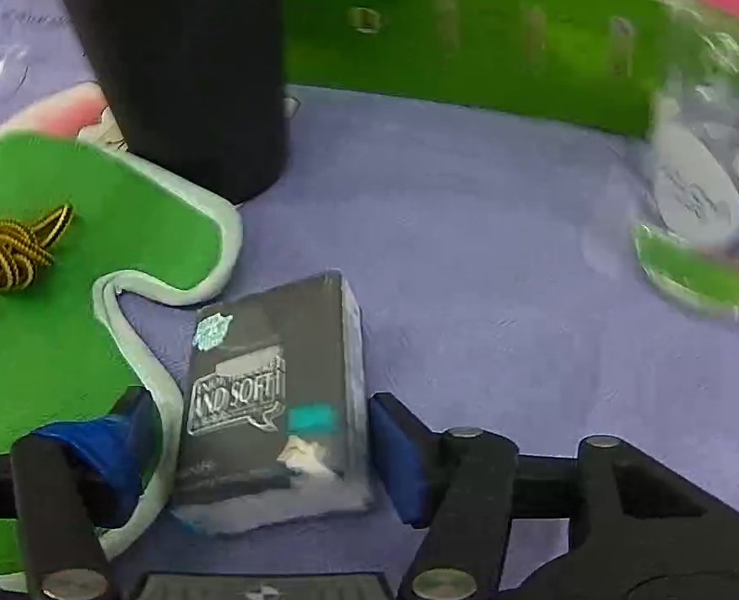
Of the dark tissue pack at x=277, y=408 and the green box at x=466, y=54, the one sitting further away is the green box.
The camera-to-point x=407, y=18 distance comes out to 24.7cm.
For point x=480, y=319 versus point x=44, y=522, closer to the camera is point x=44, y=522.
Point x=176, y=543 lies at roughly 14.4cm from the camera.
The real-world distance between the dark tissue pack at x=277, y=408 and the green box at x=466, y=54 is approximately 18.7cm.
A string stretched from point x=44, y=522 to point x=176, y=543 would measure 8.7cm.
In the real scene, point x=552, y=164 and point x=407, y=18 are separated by 8.6cm, point to point.
